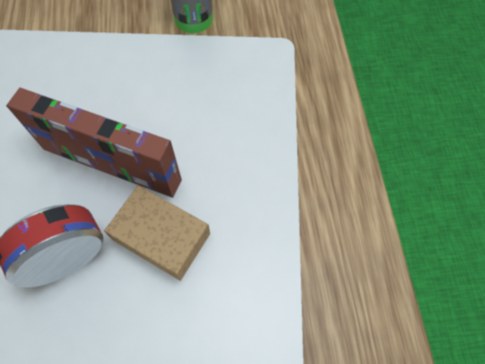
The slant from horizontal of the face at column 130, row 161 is 90 deg.
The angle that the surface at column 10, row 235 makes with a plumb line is 69 deg.
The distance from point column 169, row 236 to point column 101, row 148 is 0.104 meters.
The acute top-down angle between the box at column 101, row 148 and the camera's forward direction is 70 deg.
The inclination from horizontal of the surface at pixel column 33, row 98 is 0 deg.
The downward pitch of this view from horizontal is 66 deg.
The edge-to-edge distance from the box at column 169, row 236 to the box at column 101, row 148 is 0.009 meters.
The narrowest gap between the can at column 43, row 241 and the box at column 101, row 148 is 0.053 meters.
